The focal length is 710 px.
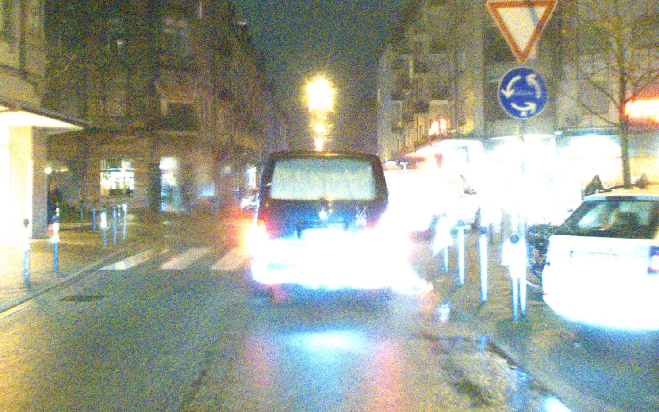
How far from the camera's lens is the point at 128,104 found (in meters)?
41.7

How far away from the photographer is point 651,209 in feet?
21.0

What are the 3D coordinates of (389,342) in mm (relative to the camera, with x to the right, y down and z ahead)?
(598, 1289, 7109)

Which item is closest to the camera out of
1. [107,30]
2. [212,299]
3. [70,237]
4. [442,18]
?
[442,18]

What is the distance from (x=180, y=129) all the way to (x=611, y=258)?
37.8 m

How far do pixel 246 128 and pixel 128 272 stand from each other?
63.5 meters

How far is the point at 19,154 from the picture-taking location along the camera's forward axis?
19207 millimetres

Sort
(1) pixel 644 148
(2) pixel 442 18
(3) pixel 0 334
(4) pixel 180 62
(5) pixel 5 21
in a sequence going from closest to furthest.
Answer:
1. (3) pixel 0 334
2. (2) pixel 442 18
3. (5) pixel 5 21
4. (1) pixel 644 148
5. (4) pixel 180 62

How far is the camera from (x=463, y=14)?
8.41m

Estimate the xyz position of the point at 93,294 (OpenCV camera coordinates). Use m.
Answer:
(-3.27, 1.17, 9.95)

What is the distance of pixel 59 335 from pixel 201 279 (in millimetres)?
4023

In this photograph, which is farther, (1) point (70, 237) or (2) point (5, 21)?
(2) point (5, 21)

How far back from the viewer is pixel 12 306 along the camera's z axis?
8.90m

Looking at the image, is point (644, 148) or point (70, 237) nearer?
point (70, 237)

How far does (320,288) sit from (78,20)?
1151 inches

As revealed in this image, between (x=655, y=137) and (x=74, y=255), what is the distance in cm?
2888

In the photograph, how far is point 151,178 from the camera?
137 ft

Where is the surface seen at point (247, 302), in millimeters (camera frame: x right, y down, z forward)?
(-1072, 1188, 9336)

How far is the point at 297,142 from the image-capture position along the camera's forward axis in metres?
8.80

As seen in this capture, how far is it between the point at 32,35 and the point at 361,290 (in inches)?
572

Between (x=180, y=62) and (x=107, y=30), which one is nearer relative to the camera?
(x=107, y=30)

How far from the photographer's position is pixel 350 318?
859 cm

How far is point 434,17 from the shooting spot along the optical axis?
8.25m
